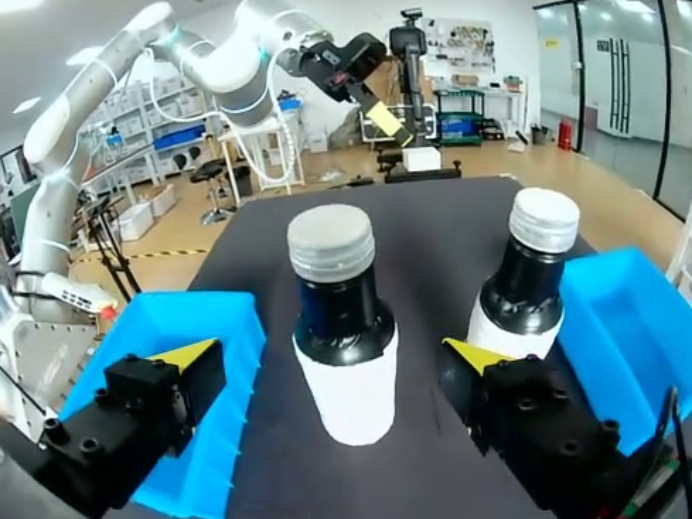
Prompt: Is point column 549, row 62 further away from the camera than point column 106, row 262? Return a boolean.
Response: True

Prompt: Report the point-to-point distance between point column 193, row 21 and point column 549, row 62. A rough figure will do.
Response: 549 centimetres

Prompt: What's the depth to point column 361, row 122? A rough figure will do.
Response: 373 centimetres

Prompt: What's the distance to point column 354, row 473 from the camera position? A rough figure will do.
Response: 20 centimetres

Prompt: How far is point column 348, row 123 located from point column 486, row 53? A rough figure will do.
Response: 247 centimetres

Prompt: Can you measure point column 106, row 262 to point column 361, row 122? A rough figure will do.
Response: 349 centimetres

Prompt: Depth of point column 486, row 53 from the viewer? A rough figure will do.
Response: 335 centimetres

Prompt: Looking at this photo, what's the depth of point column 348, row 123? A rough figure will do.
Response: 389 centimetres

